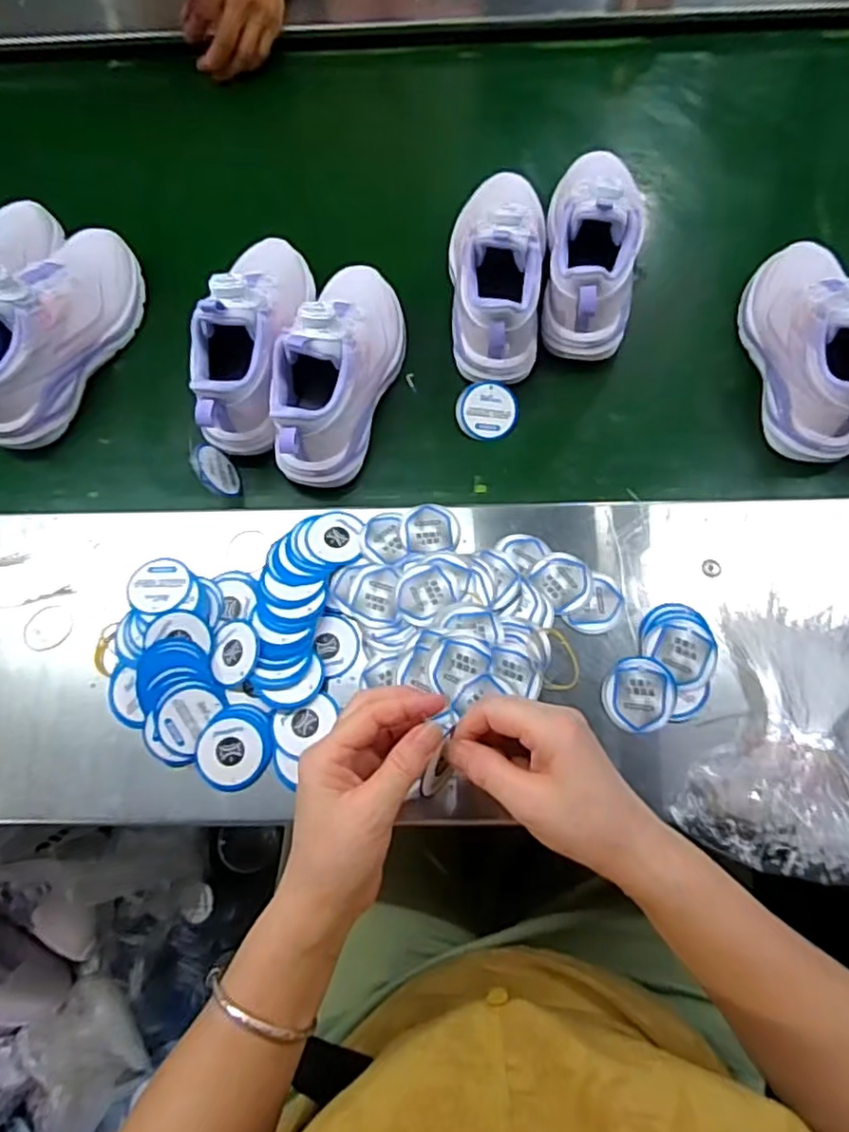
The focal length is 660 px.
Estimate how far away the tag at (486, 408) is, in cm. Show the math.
Opposite edges: (455, 412), (518, 412)
True span ≈ 5.5 cm
Span in pixels = 518 − 455 = 63 px
Distance from the camera = focal length × true span / span in pixels = 660 × 5.5 / 63 = 57.6 cm
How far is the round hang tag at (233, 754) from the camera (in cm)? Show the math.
Opposite edges: (233, 706), (233, 792)
True span ≈ 6.0 cm
Span in pixels = 792 − 706 = 86 px
Distance from the camera = focal length × true span / span in pixels = 660 × 6.0 / 86 = 46.0 cm
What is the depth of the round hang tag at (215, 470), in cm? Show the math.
Opposite edges: (196, 445), (236, 498)
True span ≈ 5.5 cm
Span in pixels = √((236 − 196)² + (498 − 445)²) = 66 px
Distance from the camera = focal length × true span / span in pixels = 660 × 5.5 / 66 = 55.0 cm
